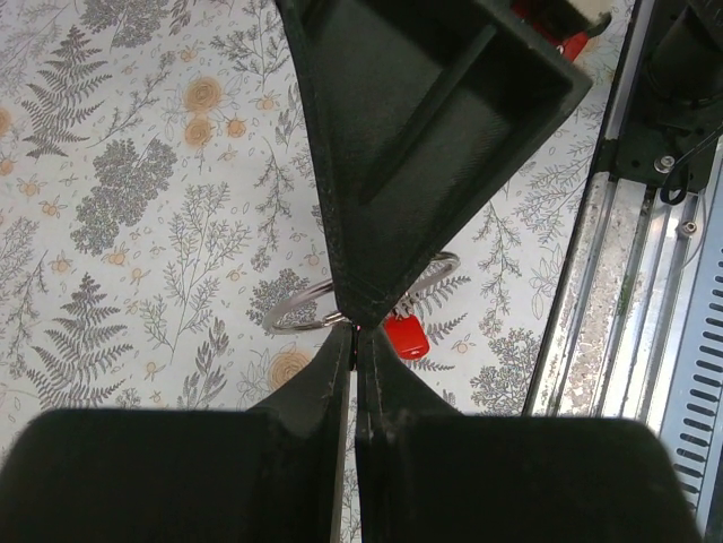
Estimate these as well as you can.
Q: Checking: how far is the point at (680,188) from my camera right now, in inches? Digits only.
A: 13.5
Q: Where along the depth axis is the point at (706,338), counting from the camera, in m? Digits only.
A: 0.325
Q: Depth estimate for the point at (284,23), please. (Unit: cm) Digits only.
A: 9.3
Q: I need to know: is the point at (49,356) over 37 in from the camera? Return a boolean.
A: False
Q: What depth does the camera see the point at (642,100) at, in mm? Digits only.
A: 360
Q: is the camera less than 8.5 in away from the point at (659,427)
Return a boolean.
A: False
